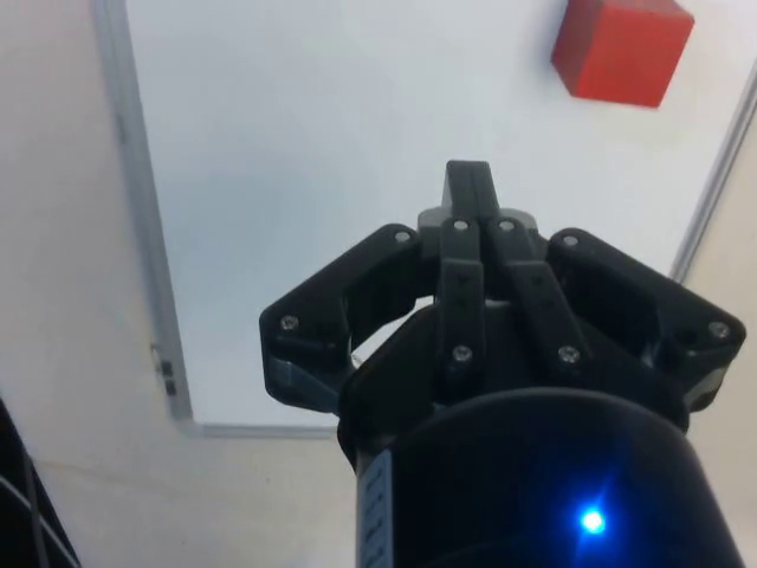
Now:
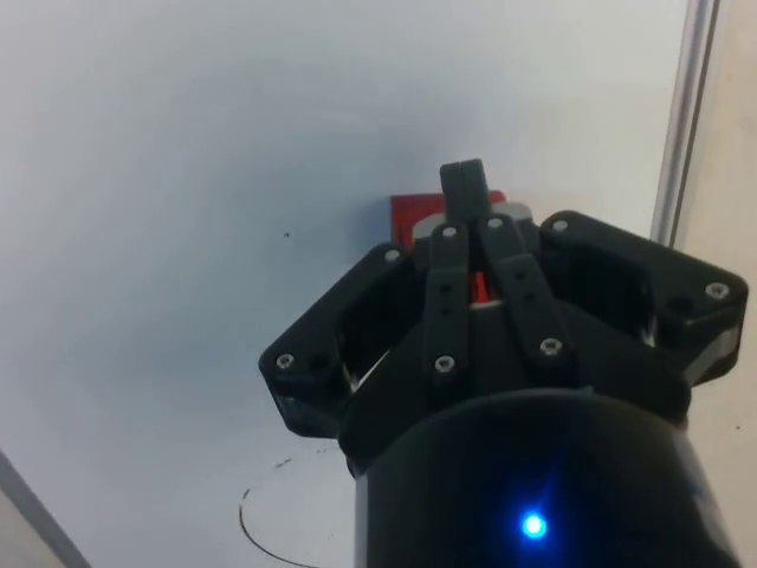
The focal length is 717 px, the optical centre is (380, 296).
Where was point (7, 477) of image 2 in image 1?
[144, 216]
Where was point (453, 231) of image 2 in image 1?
moved
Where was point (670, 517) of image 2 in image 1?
on the gripper
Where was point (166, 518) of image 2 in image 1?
[267, 289]
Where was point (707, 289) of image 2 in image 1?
moved
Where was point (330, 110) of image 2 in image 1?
out of view
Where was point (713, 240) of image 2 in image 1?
out of view
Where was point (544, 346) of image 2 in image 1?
moved
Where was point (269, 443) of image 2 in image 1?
[386, 220]
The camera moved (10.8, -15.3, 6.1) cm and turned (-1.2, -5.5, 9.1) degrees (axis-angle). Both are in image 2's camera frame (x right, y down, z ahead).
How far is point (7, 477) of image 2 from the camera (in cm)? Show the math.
Same point in image 1: (144, 216)
Lens distortion: small
Corrected for the turn = (144, 216) rotated by (1.2, 5.5, -9.1) degrees = (207, 235)
Disparity in y = 235 − 477 = -242 px
Pixels from centre = 235 − 296 = -61 px
Depth = (focal length × move down − pixels from centre × move ahead) / disparity = (717 × (-15.3) − (-61) × 6.1) / (-242) = (-10970.1 − (-372.1)) / (-242) = -10598 / (-242) = 43.8 cm
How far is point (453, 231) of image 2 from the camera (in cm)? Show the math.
Same point in image 1: it moved, so can't triangulate
Depth by eye ≈ 18.6 cm
